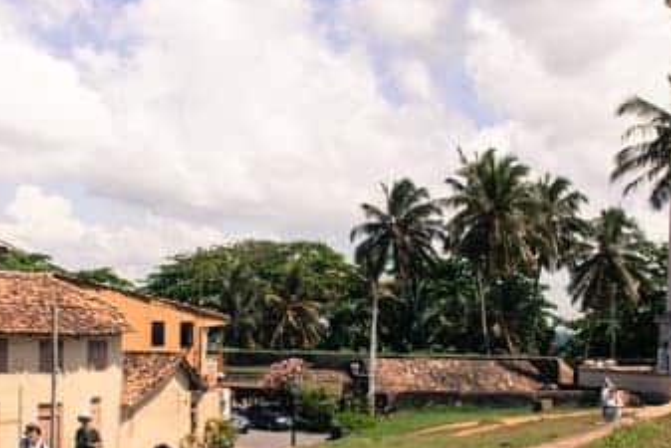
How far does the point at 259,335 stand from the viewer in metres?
62.8

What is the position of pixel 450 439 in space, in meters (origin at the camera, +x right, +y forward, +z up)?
(2.47, 23.30, -4.61)

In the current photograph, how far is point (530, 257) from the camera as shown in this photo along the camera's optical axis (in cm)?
5202

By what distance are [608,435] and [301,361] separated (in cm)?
3491

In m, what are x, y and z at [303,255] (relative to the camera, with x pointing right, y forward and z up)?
(-2.16, 74.88, -2.22)

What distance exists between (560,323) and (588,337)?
235 cm

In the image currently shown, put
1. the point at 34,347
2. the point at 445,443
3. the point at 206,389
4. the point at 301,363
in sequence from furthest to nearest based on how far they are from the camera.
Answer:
the point at 301,363
the point at 206,389
the point at 34,347
the point at 445,443

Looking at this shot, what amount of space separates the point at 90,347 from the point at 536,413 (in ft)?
56.1

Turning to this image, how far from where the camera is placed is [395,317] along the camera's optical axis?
62.2m

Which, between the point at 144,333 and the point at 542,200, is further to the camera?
the point at 542,200

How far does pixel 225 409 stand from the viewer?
42569 mm

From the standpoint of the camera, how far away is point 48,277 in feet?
115

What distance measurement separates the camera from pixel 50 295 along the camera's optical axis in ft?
110

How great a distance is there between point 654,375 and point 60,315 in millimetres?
19036

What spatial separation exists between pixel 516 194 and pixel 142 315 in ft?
60.8

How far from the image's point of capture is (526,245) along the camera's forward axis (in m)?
52.3

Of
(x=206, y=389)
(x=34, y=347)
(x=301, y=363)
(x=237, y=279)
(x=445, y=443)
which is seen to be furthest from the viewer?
(x=237, y=279)

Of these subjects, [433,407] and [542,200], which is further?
[542,200]

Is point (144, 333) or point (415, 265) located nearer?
point (144, 333)

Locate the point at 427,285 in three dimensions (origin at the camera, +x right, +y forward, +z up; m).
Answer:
(5.14, 61.65, -3.50)

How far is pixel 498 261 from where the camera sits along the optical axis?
5149cm

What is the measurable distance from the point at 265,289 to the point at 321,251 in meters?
14.6

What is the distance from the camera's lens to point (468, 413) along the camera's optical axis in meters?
43.2
